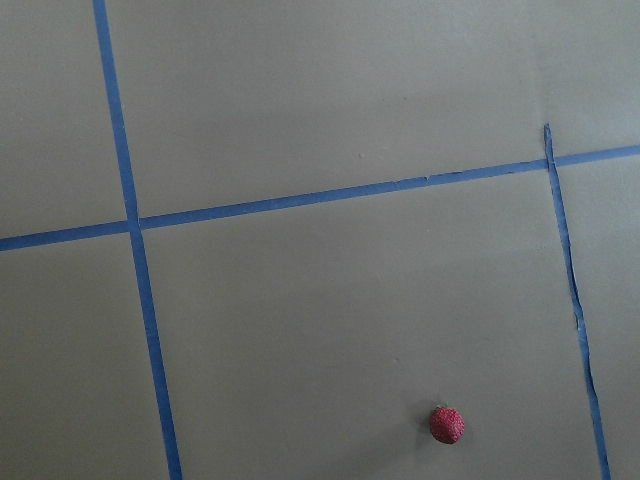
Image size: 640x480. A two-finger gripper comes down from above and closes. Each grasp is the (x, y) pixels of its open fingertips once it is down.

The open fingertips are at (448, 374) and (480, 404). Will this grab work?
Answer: No

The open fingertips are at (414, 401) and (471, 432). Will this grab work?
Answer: Yes

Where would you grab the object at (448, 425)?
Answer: [[418, 426], [464, 417]]

